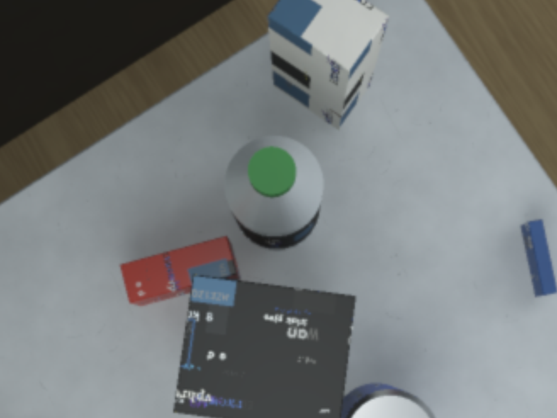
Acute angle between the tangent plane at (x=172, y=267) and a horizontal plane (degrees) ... 0
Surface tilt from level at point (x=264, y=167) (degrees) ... 0
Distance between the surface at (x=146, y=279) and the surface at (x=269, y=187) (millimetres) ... 154
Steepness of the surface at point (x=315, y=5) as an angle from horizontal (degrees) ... 0
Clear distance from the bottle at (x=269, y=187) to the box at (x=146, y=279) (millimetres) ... 12
